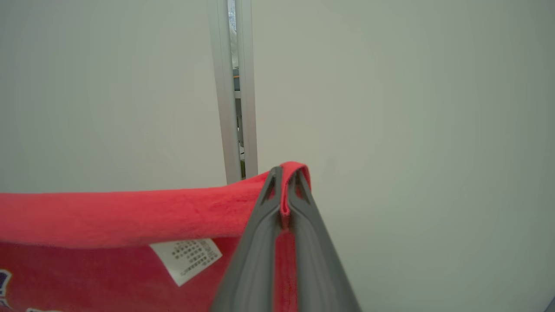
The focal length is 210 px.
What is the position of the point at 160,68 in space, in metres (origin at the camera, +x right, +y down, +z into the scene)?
(-0.256, -0.191, 0.463)

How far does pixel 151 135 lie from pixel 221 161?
6.91 inches

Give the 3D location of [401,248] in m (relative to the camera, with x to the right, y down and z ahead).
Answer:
(0.343, 0.258, 0.583)

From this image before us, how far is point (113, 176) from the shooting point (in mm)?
538

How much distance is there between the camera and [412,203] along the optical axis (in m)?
0.54

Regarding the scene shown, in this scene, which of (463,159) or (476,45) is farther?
(463,159)

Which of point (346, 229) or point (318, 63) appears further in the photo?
point (346, 229)

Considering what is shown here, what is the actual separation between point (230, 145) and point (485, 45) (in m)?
0.59

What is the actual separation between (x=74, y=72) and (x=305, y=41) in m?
0.52

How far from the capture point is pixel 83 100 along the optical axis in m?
0.48

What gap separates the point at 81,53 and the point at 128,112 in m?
0.16

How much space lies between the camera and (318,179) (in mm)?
536

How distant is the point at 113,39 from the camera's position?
444mm

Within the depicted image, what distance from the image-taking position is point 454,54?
17.22 inches

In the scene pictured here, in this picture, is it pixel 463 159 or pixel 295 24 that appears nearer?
pixel 295 24

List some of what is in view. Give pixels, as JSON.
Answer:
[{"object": "white care label", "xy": [186, 255]}]

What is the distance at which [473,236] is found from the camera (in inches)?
22.01

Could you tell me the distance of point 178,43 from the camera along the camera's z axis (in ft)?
1.47
